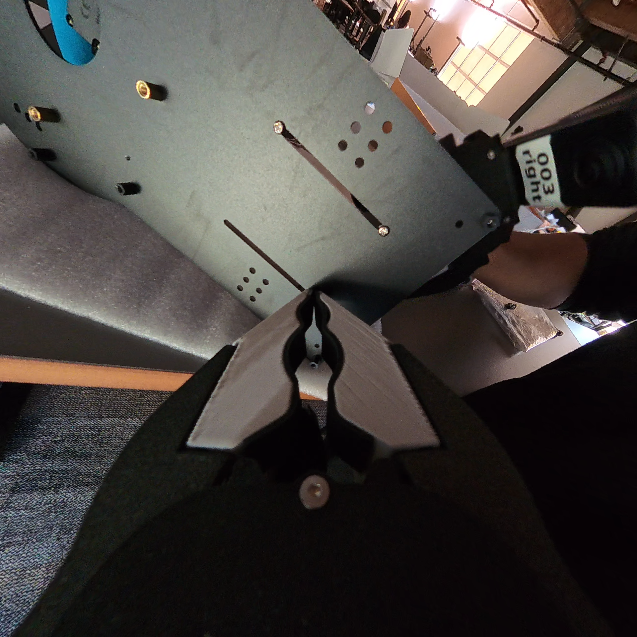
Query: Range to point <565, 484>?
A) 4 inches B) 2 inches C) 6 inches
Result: C
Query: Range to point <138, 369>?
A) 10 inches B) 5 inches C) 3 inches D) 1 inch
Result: B
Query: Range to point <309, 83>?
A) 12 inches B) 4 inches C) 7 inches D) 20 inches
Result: B
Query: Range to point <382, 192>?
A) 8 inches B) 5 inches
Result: B
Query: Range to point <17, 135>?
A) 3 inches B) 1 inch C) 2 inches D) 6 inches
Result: D
